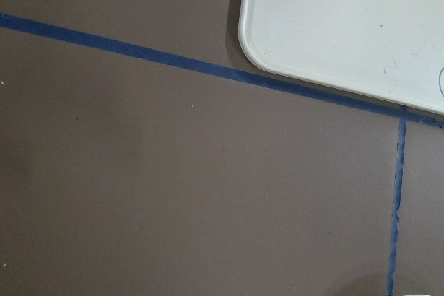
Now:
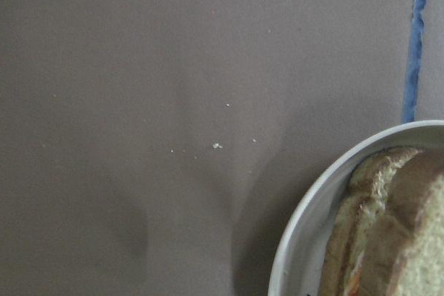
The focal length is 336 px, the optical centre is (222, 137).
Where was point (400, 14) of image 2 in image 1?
[386, 217]
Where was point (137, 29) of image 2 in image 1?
[241, 248]
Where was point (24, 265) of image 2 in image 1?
out of view
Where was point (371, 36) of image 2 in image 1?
[370, 234]
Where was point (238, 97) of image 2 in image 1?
[296, 283]
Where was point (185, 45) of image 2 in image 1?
[268, 254]
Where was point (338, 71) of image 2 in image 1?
[352, 258]
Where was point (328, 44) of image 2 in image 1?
[346, 242]
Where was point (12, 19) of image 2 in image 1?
[172, 251]
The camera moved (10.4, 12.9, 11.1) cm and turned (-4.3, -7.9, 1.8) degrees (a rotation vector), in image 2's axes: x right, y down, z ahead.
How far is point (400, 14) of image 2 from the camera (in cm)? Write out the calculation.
Match in image 1: (386, 217)
Lens distortion: small
Without the rotation = (386, 217) rotated by (4.3, 7.9, -1.8) degrees = (447, 190)
Shift in y = 190 − 14 = 176 px
Pixels from centre = 190 − 137 = 53 px
Depth = (focal length × move down − pixels from centre × move ahead) / shift = (336 × 12.9 − 53 × 11.1) / 176 = (4334.4 − 588.3) / 176 = 3746.1 / 176 = 21.3 cm
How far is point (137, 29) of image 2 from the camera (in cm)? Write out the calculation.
Match in image 1: (241, 248)
Lens distortion: small
Without the rotation = (241, 248) rotated by (4.3, 7.9, -1.8) degrees = (290, 221)
Shift in y = 221 − 29 = 192 px
Pixels from centre = 221 − 137 = 84 px
Depth = (focal length × move down − pixels from centre × move ahead) / shift = (336 × 12.9 − 84 × 11.1) / 192 = (4334.4 − 932.4) / 192 = 3402 / 192 = 17.7 cm
